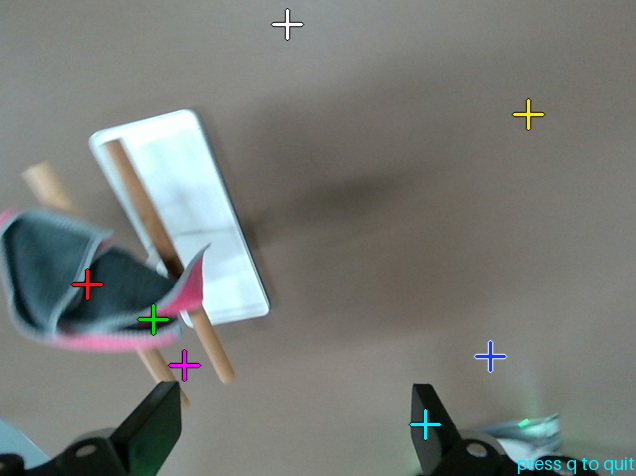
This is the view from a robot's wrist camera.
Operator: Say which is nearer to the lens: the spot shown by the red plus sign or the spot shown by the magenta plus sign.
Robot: the spot shown by the red plus sign
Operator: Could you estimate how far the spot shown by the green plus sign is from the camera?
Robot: 27.9cm
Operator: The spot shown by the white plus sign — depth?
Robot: 32.9cm
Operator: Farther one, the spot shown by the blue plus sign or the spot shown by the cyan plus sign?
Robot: the spot shown by the blue plus sign
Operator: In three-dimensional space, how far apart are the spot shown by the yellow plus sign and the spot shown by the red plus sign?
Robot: 38.7cm
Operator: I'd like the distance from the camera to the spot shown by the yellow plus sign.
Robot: 35.5cm
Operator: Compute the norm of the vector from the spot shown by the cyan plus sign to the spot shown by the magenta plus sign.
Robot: 45.3cm
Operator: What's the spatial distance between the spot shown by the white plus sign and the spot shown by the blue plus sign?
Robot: 44.1cm
